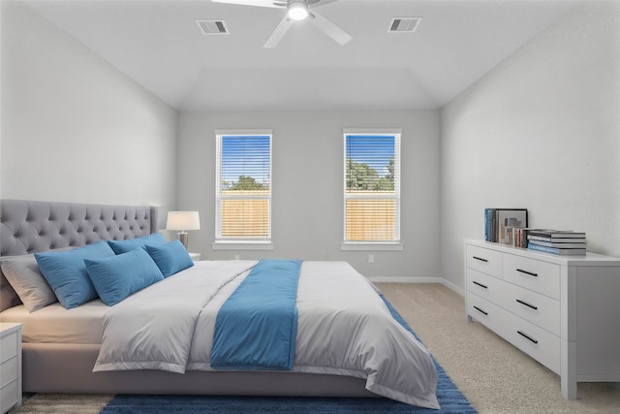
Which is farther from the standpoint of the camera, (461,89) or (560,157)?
(461,89)

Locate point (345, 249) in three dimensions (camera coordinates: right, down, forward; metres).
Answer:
(0.53, 0.64, 4.93)

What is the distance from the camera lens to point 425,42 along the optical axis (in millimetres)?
3627

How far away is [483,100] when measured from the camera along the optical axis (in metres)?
3.73

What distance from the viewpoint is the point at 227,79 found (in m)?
4.43

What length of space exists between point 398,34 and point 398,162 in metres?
1.90

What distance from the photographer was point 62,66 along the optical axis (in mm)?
2738

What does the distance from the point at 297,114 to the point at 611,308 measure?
4.13 m

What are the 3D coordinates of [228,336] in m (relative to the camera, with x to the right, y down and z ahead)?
(-0.45, 0.72, 1.80)

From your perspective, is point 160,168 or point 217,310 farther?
point 160,168

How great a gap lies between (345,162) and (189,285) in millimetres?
3219

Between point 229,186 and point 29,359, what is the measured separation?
3.40 meters

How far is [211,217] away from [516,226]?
3940mm

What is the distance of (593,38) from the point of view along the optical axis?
229 cm

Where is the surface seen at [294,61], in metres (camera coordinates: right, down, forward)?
(-0.20, -1.83, 4.11)

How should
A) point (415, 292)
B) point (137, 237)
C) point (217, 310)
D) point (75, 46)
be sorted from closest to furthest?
point (217, 310), point (75, 46), point (137, 237), point (415, 292)

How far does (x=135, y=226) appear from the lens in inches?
141

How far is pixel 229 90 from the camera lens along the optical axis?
460cm

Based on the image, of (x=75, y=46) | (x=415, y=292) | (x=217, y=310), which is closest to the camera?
(x=217, y=310)

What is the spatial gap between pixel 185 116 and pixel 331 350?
171 inches

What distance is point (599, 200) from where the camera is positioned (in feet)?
7.30

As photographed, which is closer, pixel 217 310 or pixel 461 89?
pixel 217 310

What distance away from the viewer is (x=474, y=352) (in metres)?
2.57
